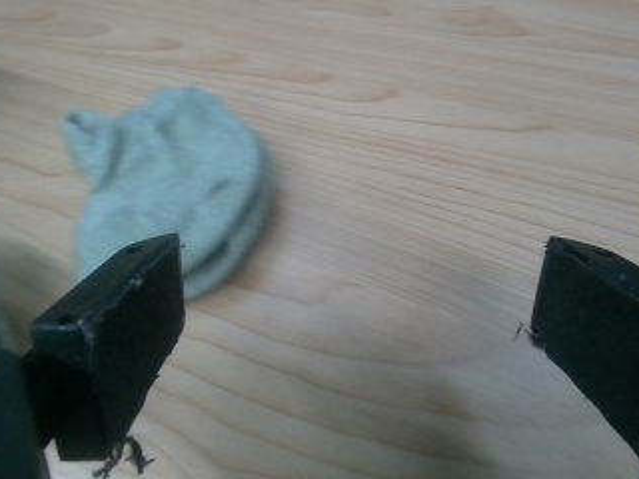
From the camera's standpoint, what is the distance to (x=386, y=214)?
0.163 meters

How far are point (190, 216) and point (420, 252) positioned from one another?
8.3 centimetres

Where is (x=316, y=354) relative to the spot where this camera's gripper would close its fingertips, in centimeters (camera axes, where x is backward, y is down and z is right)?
(-2.4, 3.0, -0.9)

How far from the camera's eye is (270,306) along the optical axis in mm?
146

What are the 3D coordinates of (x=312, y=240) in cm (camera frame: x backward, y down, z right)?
(-15.9, 0.0, -0.3)

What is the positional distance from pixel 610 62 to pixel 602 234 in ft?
0.322

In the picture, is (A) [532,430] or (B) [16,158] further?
(B) [16,158]

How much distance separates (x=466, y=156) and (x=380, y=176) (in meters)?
0.036

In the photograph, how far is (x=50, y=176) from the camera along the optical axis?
0.183m

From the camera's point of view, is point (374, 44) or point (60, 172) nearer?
point (60, 172)

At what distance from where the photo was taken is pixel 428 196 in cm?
16.6

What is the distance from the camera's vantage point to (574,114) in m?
0.184

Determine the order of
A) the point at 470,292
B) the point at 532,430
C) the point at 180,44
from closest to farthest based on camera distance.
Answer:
the point at 532,430, the point at 470,292, the point at 180,44

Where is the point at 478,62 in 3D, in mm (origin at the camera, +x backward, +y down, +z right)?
(-204, -83, 75)

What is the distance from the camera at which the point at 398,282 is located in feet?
0.486

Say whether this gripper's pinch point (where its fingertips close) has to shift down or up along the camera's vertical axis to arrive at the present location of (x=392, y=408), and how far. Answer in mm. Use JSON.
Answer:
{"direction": "down", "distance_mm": 43}

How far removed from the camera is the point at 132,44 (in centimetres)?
23.0

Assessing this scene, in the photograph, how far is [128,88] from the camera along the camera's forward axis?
0.692 feet

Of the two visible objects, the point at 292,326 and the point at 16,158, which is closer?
the point at 292,326

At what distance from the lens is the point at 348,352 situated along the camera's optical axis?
13.7 cm

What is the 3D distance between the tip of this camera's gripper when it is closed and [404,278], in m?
0.043

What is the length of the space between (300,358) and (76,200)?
0.375 ft

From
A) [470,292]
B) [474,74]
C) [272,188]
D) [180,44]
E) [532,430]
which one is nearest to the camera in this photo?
[532,430]

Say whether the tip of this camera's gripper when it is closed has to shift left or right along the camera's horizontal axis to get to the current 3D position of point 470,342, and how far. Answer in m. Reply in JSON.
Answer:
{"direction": "right", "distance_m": 0.039}

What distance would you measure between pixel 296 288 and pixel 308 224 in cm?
2.6

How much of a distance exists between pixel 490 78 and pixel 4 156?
222 millimetres

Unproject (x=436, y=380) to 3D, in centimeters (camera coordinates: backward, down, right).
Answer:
(-13.0, 4.2, 3.5)
